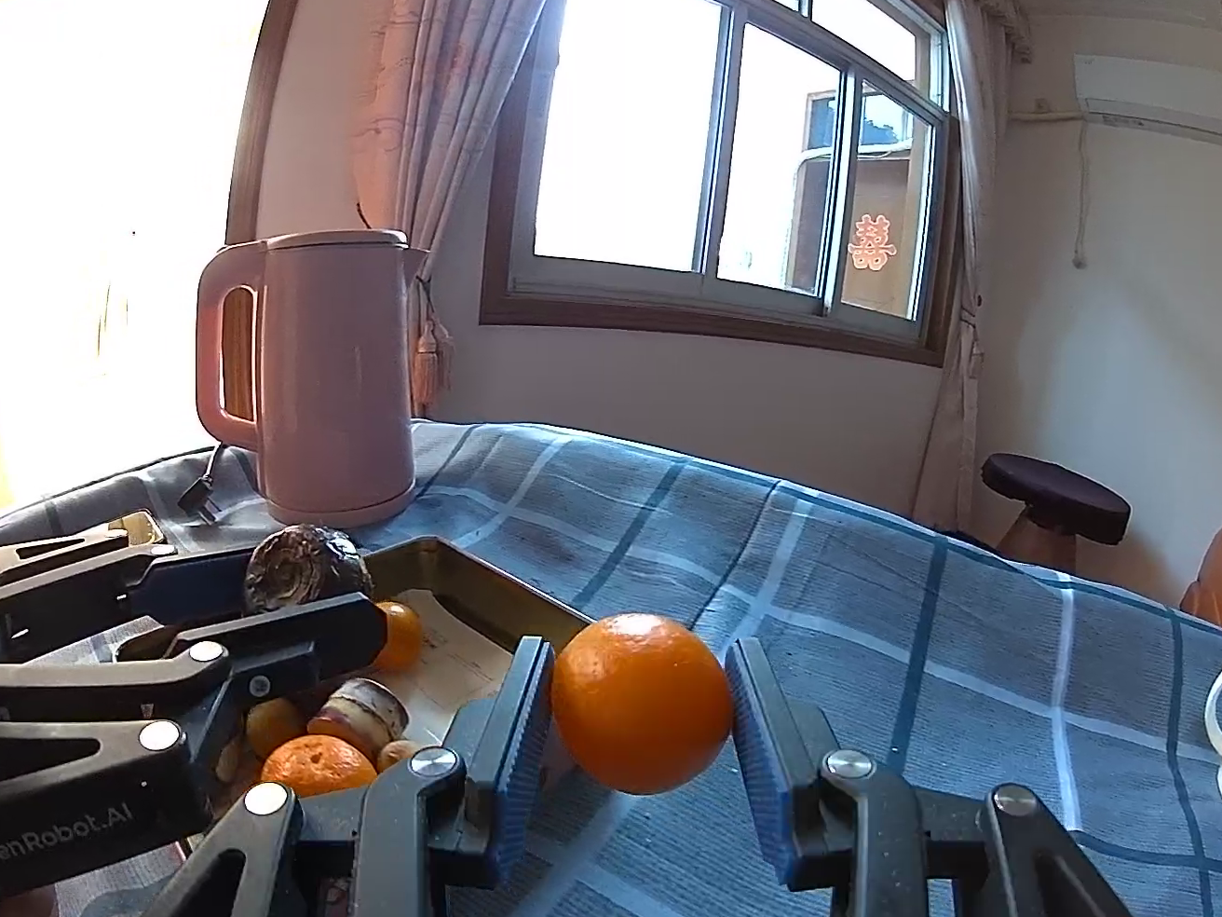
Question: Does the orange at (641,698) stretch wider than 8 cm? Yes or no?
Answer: No

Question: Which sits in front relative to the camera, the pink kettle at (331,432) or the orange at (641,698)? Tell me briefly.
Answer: That would be the orange.

